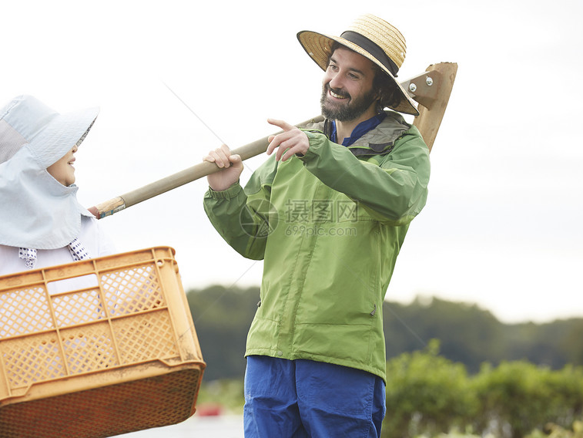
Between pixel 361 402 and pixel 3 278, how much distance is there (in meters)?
1.54

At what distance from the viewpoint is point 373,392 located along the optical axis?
5299 millimetres

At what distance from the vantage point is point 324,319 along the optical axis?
17.0 feet

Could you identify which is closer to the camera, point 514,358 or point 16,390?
point 16,390

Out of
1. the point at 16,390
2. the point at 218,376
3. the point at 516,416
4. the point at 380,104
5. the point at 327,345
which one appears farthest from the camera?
the point at 218,376

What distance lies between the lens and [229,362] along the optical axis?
19.0 meters

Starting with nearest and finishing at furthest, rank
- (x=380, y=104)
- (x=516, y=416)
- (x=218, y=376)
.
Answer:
(x=380, y=104) → (x=516, y=416) → (x=218, y=376)

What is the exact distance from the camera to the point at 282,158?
16.5 feet

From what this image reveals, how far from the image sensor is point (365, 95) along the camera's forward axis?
231 inches

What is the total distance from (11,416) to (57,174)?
49.1 inches

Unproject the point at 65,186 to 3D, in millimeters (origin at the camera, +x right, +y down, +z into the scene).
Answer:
(-837, -121, 5173)

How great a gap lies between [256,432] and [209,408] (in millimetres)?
13216

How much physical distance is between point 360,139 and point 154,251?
5.19 ft

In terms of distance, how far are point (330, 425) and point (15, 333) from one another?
140cm

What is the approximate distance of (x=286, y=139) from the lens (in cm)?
501

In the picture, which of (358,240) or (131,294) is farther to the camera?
(358,240)

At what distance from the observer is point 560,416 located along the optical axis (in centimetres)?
1336

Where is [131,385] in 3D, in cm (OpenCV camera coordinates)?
(-49, 51, 427)

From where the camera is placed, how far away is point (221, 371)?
18803 millimetres

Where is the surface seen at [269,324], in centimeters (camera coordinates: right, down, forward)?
(-8, 41, 541)

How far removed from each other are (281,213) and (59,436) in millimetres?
1536

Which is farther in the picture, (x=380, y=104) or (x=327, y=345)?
(x=380, y=104)

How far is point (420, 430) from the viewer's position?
12197 mm
